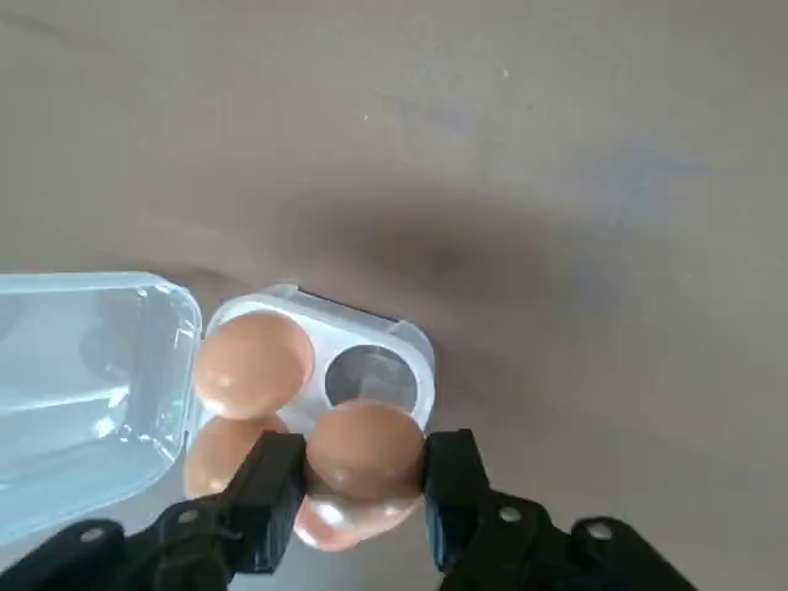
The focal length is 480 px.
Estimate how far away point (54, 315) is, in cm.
17.8
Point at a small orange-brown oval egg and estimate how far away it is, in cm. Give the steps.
Pixel: (365, 448)
Edges: (307, 450), (422, 450)
Apparent span = 422 - 307 = 115 px
Real span ~ 3.1 cm
Distance from the camera = focal length * real span / apparent span = 480 * 3.1 / 115 = 12.9 cm
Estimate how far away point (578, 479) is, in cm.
23.7
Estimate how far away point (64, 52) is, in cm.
21.9
